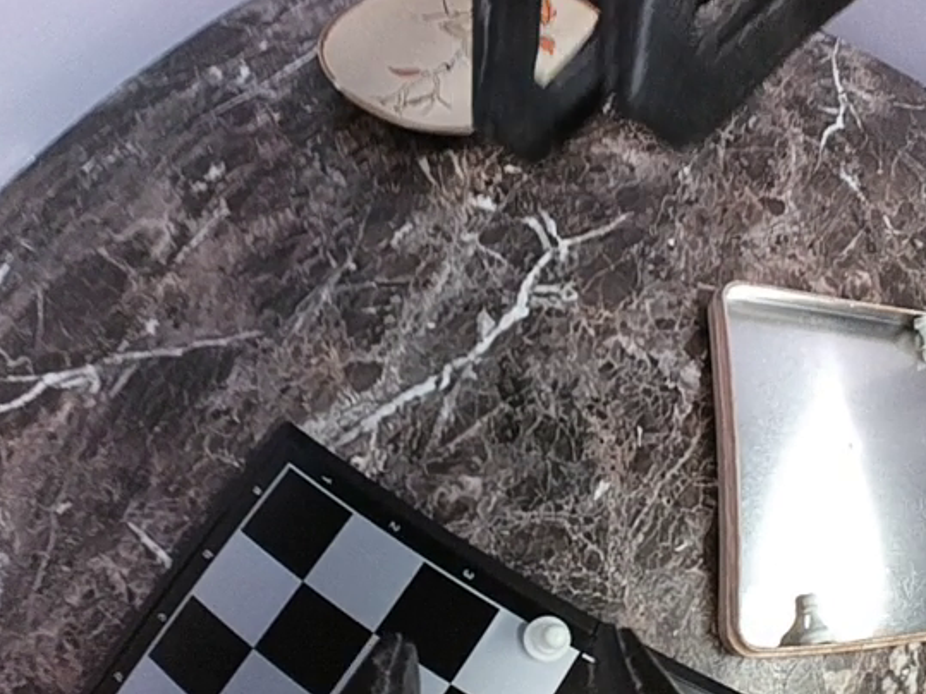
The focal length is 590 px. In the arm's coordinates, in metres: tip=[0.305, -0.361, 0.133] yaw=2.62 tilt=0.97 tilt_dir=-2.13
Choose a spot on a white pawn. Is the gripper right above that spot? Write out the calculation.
White pawn: pixel (548, 636)
Where the gripper would land: (491, 666)
Offset right in the picture ~ 0.020 m
Offset up in the picture ~ 0.010 m
Picture right, in the arm's axes = (cos(yaw), sin(yaw)) = (cos(2.62), sin(2.62)) = (-0.867, 0.498)
Picture up, in the arm's axes = (-sin(yaw), cos(yaw)) = (-0.498, -0.867)
Move = offset right * picture right + offset up * picture up = 0.020 * (-0.867, 0.498) + 0.010 * (-0.498, -0.867) = (-0.022, 0.001) m
New position = tip + move = (0.305, -0.361) + (-0.022, 0.001) = (0.283, -0.360) m
Length of the move = sqrt((-0.022)**2 + 0.001**2) = 0.022 m
Lined up (within 0.02 m)? 0.022 >= 0.02, so no
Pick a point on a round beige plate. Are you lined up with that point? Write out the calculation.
Round beige plate: pixel (395, 52)
Where the gripper would land: (491, 666)
Offset right in the picture ~ -0.064 m
Offset up in the picture ~ 0.356 m
Picture right, in the arm's axes = (cos(yaw), sin(yaw)) = (cos(2.62), sin(2.62)) = (-0.867, 0.498)
Picture up, in the arm's axes = (-sin(yaw), cos(yaw)) = (-0.498, -0.867)
Move = offset right * picture right + offset up * picture up = -0.064 * (-0.867, 0.498) + 0.356 * (-0.498, -0.867) = (-0.122, -0.341) m
New position = tip + move = (0.305, -0.361) + (-0.122, -0.341) = (0.183, -0.702) m
Length of the move = sqrt((-0.122)**2 + (-0.341)**2) = 0.362 m
Lined up (within 0.02 m)? 0.362 >= 0.02, so no
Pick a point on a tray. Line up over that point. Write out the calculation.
Tray: pixel (870, 528)
Where the gripper would land: (491, 666)
Offset right in the picture ~ 0.168 m
Offset up in the picture ~ 0.042 m
Picture right, in the arm's axes = (cos(yaw), sin(yaw)) = (cos(2.62), sin(2.62)) = (-0.867, 0.498)
Picture up, in the arm's axes = (-sin(yaw), cos(yaw)) = (-0.498, -0.867)
Move = offset right * picture right + offset up * picture up = 0.168 * (-0.867, 0.498) + 0.042 * (-0.498, -0.867) = (-0.167, 0.047) m
New position = tip + move = (0.305, -0.361) + (-0.167, 0.047) = (0.138, -0.314) m
Length of the move = sqrt((-0.167)**2 + 0.047**2) = 0.173 m
Lined up before the move (within 0.02 m)? 0.173 >= 0.02, so no
